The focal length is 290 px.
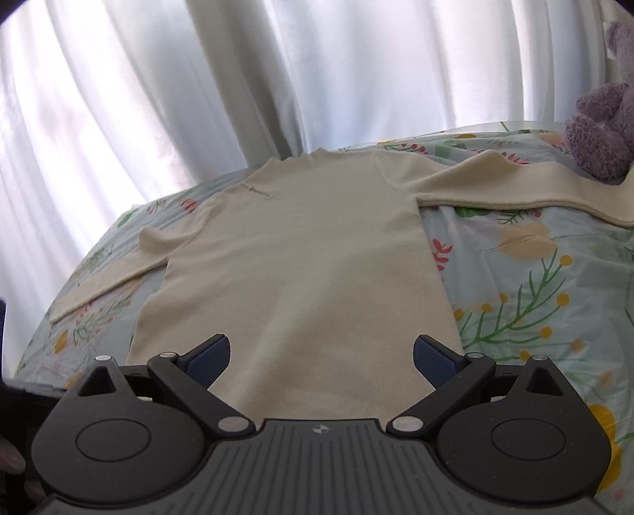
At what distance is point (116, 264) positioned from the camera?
1.778 feet

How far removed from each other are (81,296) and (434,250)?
699 millimetres

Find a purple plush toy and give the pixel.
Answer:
(602,127)

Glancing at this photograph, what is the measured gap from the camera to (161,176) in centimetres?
73.2

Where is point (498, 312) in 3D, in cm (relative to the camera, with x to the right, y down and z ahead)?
(15.7, 3.9, 22.6)

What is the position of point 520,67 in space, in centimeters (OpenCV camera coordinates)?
(41.3, -41.5, 39.9)

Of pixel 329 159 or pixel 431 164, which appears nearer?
pixel 431 164

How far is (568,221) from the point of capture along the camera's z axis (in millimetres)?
255

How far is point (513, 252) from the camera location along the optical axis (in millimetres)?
263

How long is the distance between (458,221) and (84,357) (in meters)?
0.59

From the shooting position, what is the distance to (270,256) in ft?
1.24

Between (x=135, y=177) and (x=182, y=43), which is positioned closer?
(x=182, y=43)

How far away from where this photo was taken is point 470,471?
0.128 feet

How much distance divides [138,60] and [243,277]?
597mm

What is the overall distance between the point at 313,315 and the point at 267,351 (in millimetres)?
56

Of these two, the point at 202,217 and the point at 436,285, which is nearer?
the point at 436,285

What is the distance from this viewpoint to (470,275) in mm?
265

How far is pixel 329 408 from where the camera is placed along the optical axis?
0.710ft
